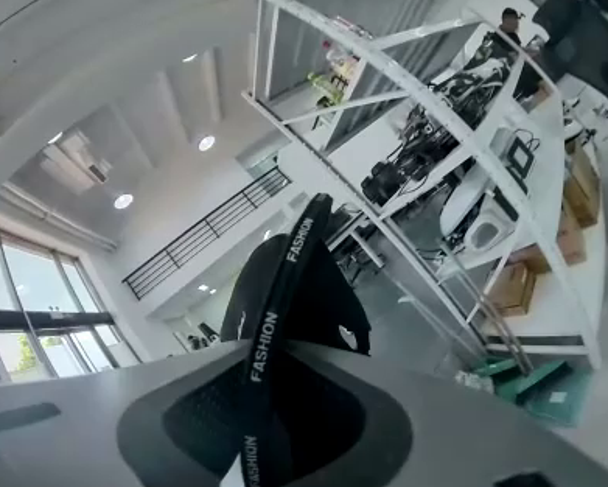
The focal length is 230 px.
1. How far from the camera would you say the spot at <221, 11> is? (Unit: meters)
around 1.2 m
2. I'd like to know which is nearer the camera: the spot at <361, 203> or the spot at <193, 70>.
the spot at <361, 203>
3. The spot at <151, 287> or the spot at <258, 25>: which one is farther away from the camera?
the spot at <151, 287>
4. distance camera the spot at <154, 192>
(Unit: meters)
around 6.4 m
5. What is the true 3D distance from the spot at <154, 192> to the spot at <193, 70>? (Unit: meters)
around 3.9 m
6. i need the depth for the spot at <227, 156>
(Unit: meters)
around 7.4 m
